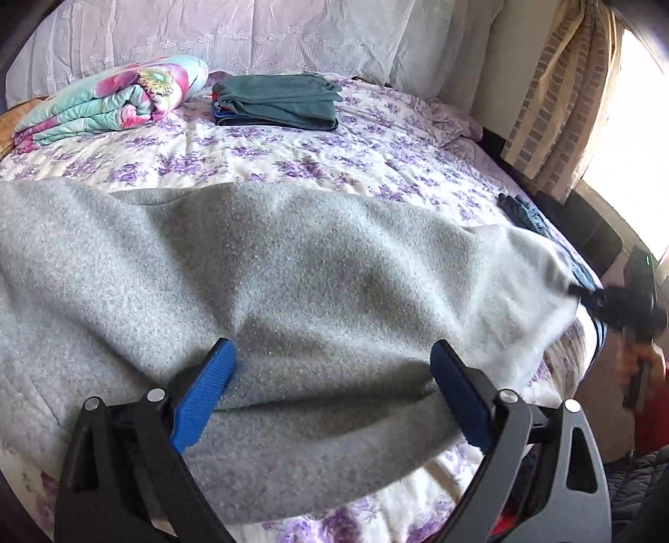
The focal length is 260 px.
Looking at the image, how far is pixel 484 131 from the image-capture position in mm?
782

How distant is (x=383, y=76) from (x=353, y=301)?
0.89 metres

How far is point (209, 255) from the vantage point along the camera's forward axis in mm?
117

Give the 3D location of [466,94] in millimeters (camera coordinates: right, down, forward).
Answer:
(562, -755, 772)

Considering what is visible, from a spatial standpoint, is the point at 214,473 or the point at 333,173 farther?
the point at 333,173

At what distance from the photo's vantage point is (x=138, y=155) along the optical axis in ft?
0.72

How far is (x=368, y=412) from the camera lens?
0.10m

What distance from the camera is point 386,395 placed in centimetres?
10.5

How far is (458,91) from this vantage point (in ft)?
2.51

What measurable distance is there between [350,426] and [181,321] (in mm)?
86

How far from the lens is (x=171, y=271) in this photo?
0.352 feet

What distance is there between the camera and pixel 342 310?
0.12 meters

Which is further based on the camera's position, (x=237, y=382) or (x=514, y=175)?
(x=514, y=175)

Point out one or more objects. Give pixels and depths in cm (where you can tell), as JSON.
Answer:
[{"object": "rolled floral quilt", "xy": [112, 96]}, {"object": "grey fleece pants", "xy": [267, 267], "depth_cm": 12.1}, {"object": "folded teal garment", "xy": [277, 100], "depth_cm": 39.9}, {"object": "pillows", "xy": [234, 33]}, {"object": "floral bedspread", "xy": [292, 163], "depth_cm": 31.7}]

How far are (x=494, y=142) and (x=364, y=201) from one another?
96.0 cm

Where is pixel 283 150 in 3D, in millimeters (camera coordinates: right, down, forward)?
(-72, -183, 345)

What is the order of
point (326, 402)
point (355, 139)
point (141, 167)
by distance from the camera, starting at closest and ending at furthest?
point (326, 402)
point (141, 167)
point (355, 139)

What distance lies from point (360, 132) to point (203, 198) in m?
0.56
